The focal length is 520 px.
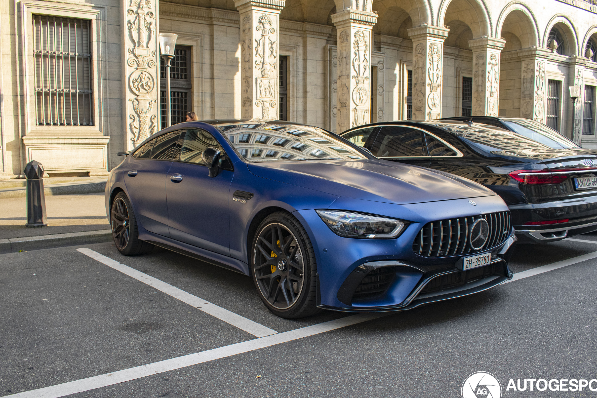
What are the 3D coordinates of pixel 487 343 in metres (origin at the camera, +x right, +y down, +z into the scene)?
(1.24, 0.95, 3.42)

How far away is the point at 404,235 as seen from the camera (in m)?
3.53

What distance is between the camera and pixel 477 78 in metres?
22.3

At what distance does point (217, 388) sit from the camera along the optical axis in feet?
9.18

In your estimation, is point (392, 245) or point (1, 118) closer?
point (392, 245)

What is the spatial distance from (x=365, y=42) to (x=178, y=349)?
1541 centimetres

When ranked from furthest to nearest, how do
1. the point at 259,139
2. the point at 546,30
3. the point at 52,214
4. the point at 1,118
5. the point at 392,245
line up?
the point at 546,30, the point at 1,118, the point at 52,214, the point at 259,139, the point at 392,245

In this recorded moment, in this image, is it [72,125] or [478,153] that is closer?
[478,153]

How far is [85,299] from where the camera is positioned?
4.43 meters

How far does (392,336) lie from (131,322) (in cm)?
192

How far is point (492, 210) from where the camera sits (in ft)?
13.3

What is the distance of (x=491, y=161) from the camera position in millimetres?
5760

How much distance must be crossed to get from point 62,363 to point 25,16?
11.9 metres

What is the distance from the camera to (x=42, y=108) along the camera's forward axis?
510 inches

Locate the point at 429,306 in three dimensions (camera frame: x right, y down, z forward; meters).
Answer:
(1.06, 0.87, 4.20)

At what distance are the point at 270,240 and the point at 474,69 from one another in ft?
68.2

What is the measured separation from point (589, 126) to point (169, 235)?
33.0 meters

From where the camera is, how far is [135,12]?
43.4ft

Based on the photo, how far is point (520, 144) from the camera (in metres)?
6.16

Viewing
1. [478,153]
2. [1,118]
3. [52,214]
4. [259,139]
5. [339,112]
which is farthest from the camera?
[339,112]

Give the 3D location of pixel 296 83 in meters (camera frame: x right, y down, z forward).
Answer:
(-0.07, -4.62, 20.87)

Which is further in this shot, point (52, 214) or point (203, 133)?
point (52, 214)

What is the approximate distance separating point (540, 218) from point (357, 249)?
282cm
